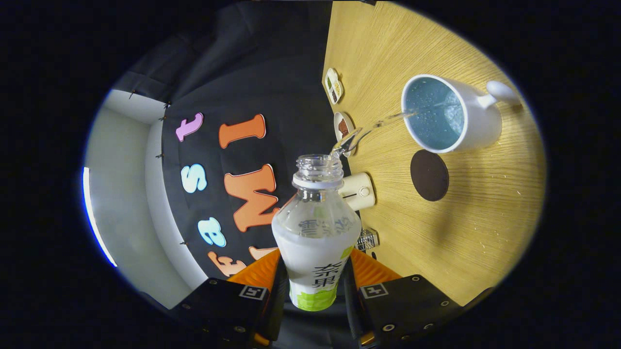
Tell me the distance from the viewpoint to the cream box at x=358, y=191. In cm, please. Digits only.
45.9

What's the camera depth reading for the point at x=428, y=124 (cm)? Digits only.
13.1

Estimate, in the real 3D scene, the distance from the cream box at x=358, y=191 to the point at x=308, y=164. In cm, please. Digits only.
39.5

Does the point at x=263, y=165 appear closer to the camera than the point at x=386, y=170 in this picture? (yes/no)
no

Which one is more in the foreground, the point at x=204, y=243 or the point at x=360, y=261?
point at x=360, y=261

distance from camera to the point at x=308, y=164 (cm)? Digits only.
9.0

What's the z-distance of the point at x=294, y=157 from the camera (cm)? Digits only.
77.5

